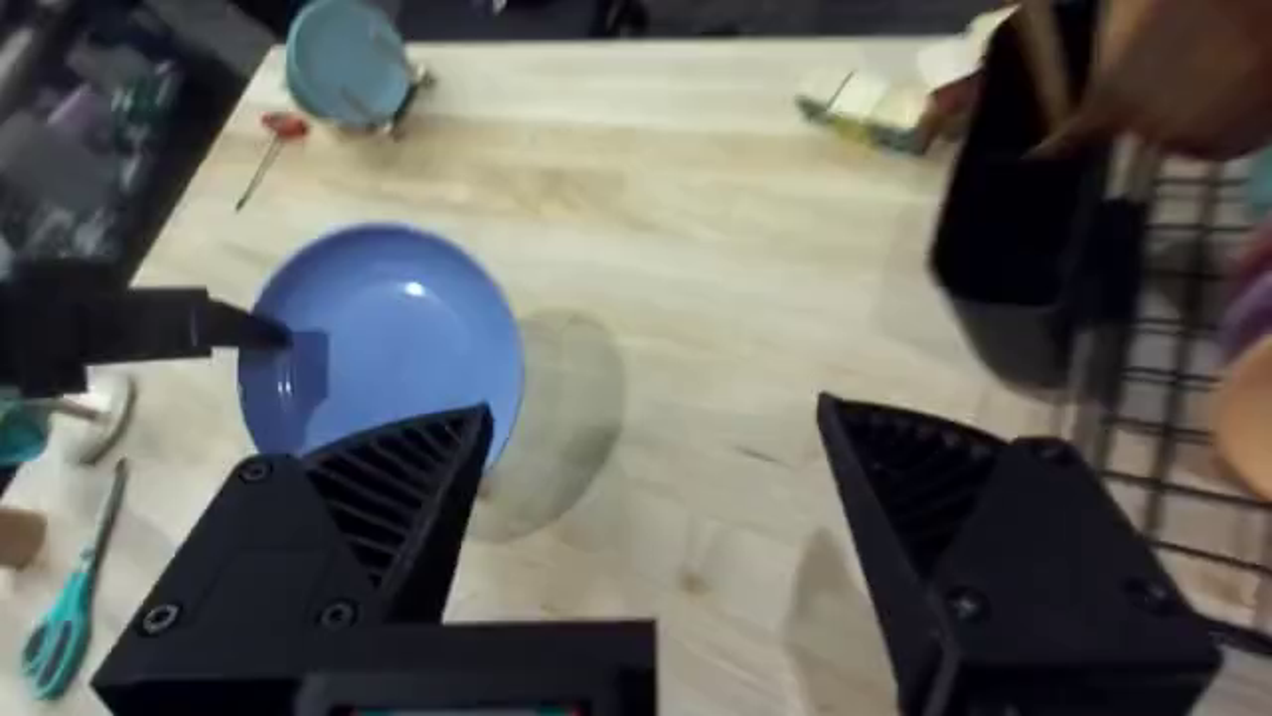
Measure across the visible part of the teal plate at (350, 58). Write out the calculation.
Actual size ≈ 11.2 cm
Edge pixels: (287, 62), (406, 62)
Apparent size = 406 − 287 = 119 px
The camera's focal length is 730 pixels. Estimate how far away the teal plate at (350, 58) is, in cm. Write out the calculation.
Distance from the camera = focal length × actual size ÷ apparent size = 730 × 11.2 ÷ 119 = 68.7 cm
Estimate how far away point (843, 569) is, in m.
0.394
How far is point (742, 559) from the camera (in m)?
0.420
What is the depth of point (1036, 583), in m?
0.114
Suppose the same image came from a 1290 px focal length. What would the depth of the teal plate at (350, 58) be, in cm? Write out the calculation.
Distance from the camera = focal length × actual size ÷ apparent size = 1290 × 11.2 ÷ 119 = 121.4 cm
